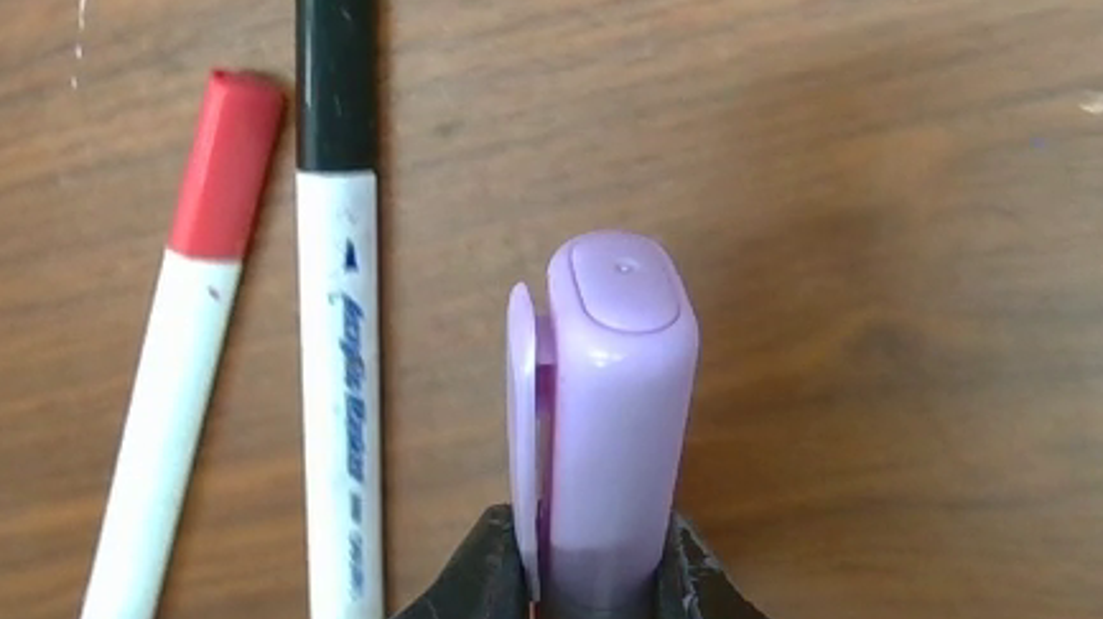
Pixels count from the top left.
Operator: Centring the red cap at column 238, row 123 horizontally in the frame: does it need to travel right or left?
Robot: right
Operator: Tell me whether the black cap at column 334, row 1 needs to go down or up in the image to reach the red cap at column 238, row 123.
Robot: down
